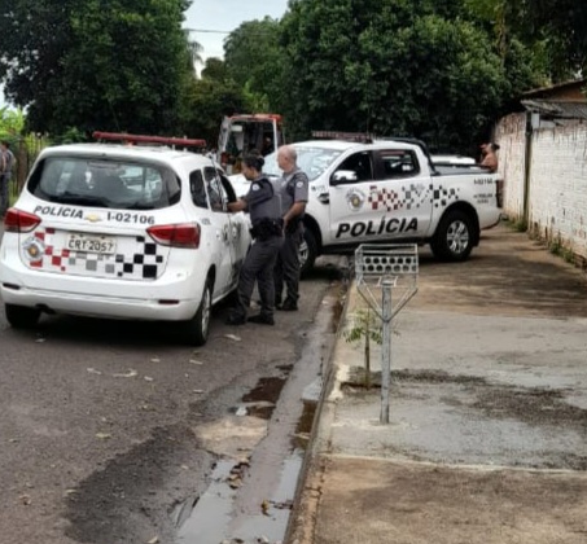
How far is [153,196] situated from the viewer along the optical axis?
9671 millimetres

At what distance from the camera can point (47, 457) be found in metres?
6.48

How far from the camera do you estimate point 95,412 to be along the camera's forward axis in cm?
759

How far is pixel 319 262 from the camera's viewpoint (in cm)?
1848

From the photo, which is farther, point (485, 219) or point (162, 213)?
point (485, 219)

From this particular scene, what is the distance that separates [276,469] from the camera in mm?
6742

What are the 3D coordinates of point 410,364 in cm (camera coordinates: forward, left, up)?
(943, -96, -76)

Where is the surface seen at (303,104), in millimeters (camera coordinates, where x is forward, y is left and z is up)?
(35169, -318, 5130)

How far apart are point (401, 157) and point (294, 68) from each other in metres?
18.7

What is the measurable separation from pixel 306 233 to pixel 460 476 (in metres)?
9.53

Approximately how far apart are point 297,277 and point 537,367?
13.7 ft

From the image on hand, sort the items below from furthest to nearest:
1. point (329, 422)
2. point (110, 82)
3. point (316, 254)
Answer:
point (110, 82), point (316, 254), point (329, 422)

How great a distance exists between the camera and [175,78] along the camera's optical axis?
55757 mm

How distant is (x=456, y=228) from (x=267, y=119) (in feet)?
59.3

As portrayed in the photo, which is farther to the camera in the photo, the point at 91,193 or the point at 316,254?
the point at 316,254

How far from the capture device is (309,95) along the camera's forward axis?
34449 mm

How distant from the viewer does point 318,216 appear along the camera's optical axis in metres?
15.4

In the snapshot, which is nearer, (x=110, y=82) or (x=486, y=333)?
(x=486, y=333)

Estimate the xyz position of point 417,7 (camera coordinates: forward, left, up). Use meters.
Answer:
(33.30, -3.60, 7.68)

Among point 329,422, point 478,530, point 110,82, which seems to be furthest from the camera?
point 110,82

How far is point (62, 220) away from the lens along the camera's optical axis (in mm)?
9593

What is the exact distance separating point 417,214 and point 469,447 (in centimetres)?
1059

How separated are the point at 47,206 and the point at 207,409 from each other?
2.69m
